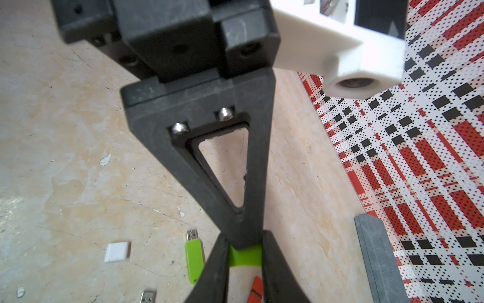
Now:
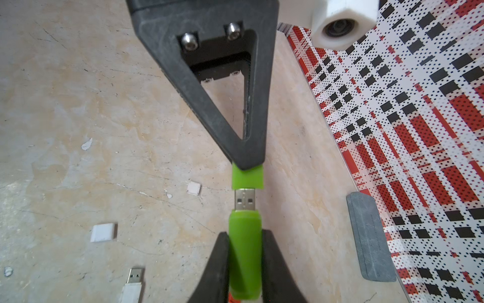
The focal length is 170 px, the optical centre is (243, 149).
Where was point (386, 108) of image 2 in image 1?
[391, 131]
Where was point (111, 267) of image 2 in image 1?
[123, 289]
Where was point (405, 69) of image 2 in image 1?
[408, 94]
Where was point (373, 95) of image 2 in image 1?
[377, 118]
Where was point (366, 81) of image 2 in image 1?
[370, 104]
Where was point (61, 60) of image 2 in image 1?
[86, 78]
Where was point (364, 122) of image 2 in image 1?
[369, 143]
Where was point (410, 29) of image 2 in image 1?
[411, 58]
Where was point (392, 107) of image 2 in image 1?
[396, 130]
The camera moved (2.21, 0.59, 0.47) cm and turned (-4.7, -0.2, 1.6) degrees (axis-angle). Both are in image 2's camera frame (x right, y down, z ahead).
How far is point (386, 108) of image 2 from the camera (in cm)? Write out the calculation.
Same point in image 1: (391, 131)
Lens distortion: small
With the camera's turn undone = (391, 131) rotated by (4.7, 0.2, -1.6) degrees = (393, 112)
Parallax in x = 393 − 386 = 7 px, too small to triangulate
Estimated depth ≈ 43.8 cm
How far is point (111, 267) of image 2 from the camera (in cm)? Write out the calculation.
Same point in image 1: (123, 289)
Lens distortion: small, but non-square pixels can throw off triangulation
Estimated depth ≈ 18.4 cm
